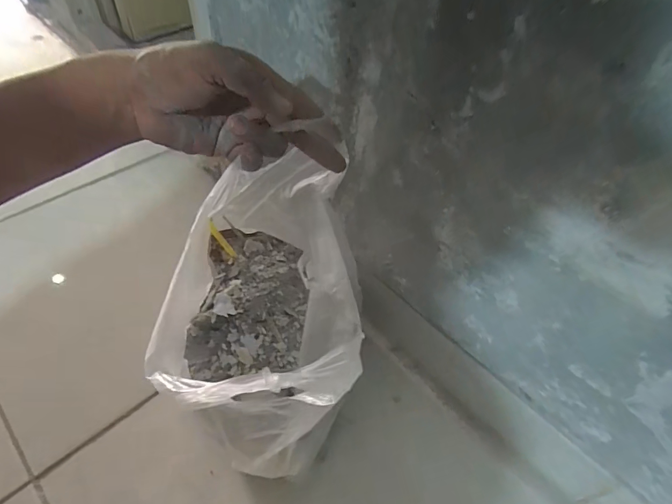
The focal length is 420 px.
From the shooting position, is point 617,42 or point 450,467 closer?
point 617,42

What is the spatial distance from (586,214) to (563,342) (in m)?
0.126

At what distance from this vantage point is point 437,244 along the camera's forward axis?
1.326ft

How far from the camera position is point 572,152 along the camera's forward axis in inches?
10.53

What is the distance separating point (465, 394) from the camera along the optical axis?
1.773ft

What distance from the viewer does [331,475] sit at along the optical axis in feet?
1.474

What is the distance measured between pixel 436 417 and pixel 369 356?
10.5 cm

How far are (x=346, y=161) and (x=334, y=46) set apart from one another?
0.113 m

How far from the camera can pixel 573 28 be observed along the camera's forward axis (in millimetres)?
232

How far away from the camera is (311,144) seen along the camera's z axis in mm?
335

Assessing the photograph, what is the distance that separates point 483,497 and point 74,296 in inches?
23.06

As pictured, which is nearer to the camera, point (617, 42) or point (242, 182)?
point (617, 42)

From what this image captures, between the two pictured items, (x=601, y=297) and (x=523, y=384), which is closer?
(x=601, y=297)

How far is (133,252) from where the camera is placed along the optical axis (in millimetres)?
627

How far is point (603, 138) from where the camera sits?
250mm

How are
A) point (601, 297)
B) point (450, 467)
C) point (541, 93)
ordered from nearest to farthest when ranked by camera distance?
point (541, 93), point (601, 297), point (450, 467)

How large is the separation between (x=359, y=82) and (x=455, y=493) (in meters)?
0.424

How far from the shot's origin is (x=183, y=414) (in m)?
0.472

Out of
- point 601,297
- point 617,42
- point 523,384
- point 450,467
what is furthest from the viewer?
point 450,467

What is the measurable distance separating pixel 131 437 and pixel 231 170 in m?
0.331

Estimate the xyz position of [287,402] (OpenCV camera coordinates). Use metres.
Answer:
(-0.034, 0.106, 0.297)

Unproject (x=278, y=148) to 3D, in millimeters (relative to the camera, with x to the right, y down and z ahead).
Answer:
(-45, -81, 331)

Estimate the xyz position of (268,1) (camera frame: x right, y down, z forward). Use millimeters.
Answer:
(-64, -236, 398)
